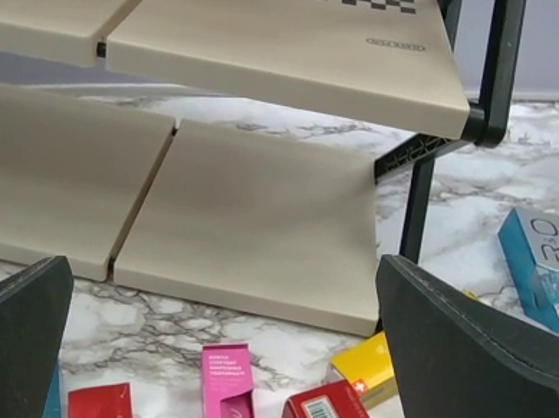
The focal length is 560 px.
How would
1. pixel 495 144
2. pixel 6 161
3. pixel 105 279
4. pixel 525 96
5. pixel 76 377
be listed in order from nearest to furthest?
pixel 495 144 → pixel 76 377 → pixel 105 279 → pixel 6 161 → pixel 525 96

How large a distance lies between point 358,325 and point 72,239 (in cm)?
26.0

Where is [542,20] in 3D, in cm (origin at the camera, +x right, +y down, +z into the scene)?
(38.8, -27.9, 84.7)

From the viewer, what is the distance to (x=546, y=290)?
52.4 cm

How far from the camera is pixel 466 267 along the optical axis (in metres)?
0.585

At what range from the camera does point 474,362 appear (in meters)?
0.086

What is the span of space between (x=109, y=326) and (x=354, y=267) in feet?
0.725

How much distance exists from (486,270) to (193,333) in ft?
1.012

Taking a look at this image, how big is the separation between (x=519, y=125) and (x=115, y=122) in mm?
567

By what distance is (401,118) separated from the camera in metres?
0.348

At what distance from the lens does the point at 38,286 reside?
12.6 centimetres

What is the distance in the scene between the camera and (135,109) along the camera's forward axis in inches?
25.70

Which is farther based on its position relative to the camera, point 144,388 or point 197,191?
point 197,191

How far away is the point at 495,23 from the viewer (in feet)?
1.237

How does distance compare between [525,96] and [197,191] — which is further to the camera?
[525,96]

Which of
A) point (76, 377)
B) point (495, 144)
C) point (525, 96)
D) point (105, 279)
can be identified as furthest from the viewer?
point (525, 96)

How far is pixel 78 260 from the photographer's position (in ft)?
1.560

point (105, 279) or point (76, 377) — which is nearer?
point (76, 377)

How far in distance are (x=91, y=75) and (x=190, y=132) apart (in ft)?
0.650

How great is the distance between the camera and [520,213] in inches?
23.67

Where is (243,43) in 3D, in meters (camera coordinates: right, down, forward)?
(-0.024, -0.109, 0.368)

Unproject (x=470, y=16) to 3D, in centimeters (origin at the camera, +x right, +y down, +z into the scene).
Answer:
(27.2, -27.5, 81.4)
